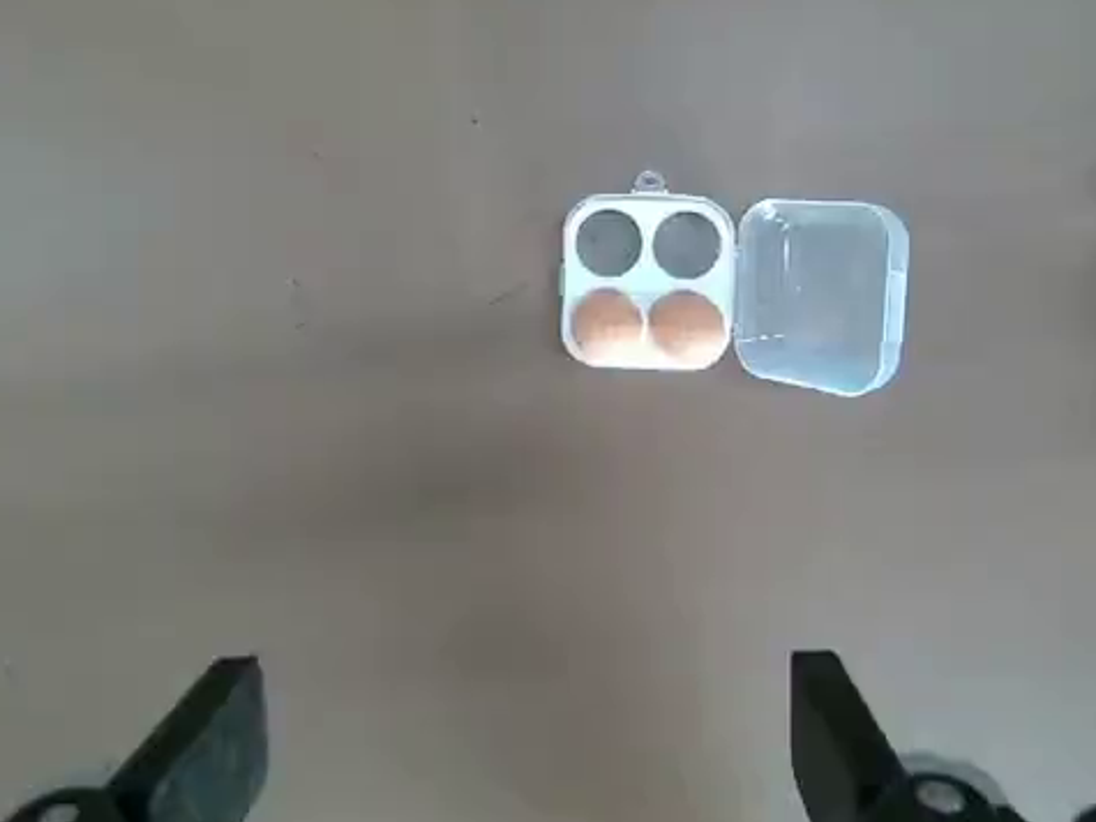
Operator: How wide does the hand have to open to take the tan egg at (686, 324)? Round it. Don't use digits.
Robot: four centimetres
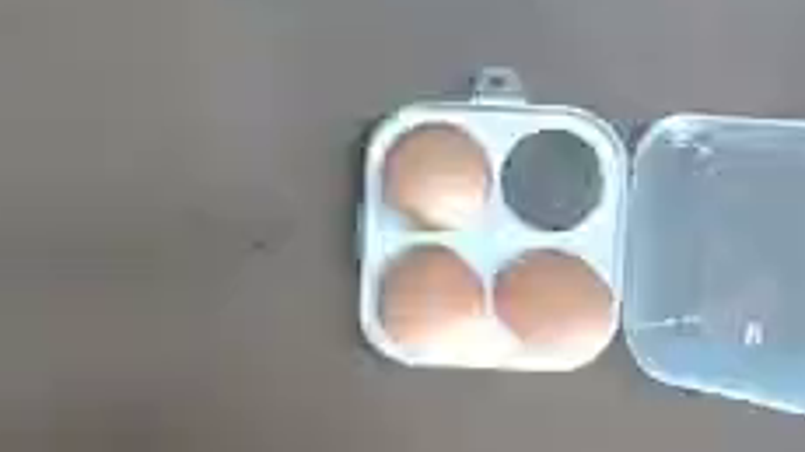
Operator: How wide does the hand have to open to take the smooth tan egg at (432, 310)? Round it. Don't use digits.
Robot: four centimetres
